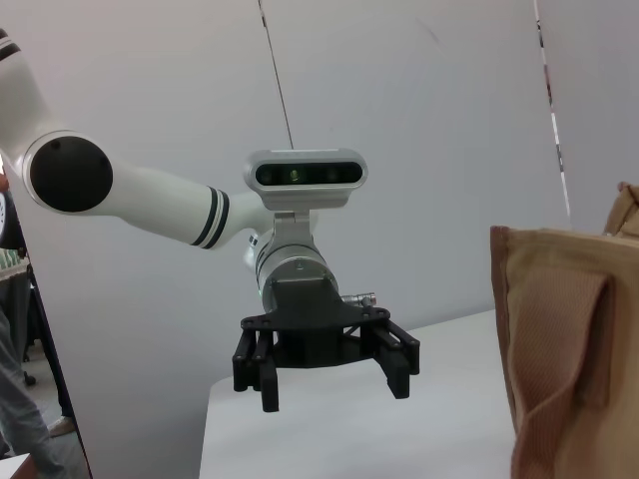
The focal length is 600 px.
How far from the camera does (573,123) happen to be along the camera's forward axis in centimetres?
91.6

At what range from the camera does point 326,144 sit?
0.904 metres

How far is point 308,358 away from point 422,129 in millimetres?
593

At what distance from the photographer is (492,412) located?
620mm

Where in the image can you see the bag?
[569, 349]

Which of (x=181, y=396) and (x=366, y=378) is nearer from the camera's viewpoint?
(x=366, y=378)

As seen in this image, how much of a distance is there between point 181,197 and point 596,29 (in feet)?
2.025

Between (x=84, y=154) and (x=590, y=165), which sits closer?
(x=84, y=154)

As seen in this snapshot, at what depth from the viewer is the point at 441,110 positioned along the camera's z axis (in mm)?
927

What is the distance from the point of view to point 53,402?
286.2cm

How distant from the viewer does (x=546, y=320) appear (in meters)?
0.258

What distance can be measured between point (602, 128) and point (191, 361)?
0.683 meters

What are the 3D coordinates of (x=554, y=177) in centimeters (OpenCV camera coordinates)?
(36.2, -10.1, 96.6)

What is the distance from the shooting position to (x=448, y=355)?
0.806 metres

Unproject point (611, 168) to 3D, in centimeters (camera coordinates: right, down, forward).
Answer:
(39.8, -10.1, 85.2)

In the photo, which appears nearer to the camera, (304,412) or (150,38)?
(304,412)

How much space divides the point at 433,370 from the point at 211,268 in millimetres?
358

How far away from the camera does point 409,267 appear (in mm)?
948
